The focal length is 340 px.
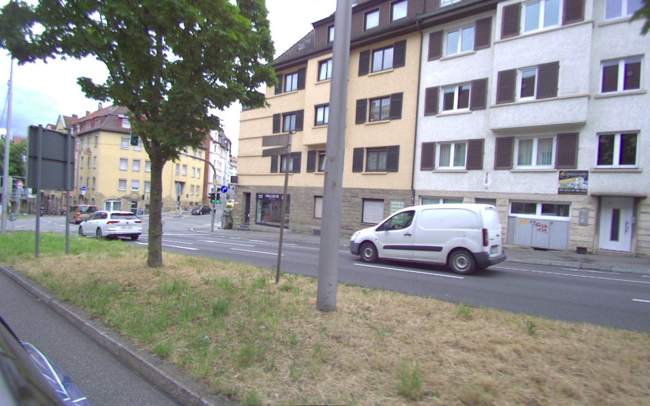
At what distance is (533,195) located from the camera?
49.6 ft

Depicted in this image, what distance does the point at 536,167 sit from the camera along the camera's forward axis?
49.8ft

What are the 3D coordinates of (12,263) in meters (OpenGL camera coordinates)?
(-7.60, -1.48, -8.33)

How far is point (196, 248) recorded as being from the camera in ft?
44.2

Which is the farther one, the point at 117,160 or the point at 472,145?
the point at 117,160

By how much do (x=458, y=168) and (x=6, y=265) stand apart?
1771 cm

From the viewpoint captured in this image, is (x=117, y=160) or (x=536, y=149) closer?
(x=536, y=149)

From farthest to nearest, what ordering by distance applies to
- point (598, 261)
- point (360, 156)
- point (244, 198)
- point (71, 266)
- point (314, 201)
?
point (244, 198) → point (314, 201) → point (360, 156) → point (598, 261) → point (71, 266)

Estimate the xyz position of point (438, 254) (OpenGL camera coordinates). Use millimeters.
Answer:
(3043, -1313, -8672)

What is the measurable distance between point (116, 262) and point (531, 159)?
16898 millimetres

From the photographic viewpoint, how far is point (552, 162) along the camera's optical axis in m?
15.1

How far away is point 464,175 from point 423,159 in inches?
92.0

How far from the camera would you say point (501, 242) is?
7.75 metres

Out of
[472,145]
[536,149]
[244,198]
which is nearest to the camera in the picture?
[536,149]

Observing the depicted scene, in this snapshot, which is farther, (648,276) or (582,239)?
(582,239)

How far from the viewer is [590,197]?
1386 centimetres

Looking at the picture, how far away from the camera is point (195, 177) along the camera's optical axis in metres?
62.9

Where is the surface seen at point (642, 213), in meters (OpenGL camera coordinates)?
(12.20, -0.43, -12.77)

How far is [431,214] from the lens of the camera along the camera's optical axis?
9016 millimetres

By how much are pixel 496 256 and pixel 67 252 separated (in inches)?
448

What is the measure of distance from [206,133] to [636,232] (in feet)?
53.1

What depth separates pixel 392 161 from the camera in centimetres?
1971

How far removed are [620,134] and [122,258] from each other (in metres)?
18.3
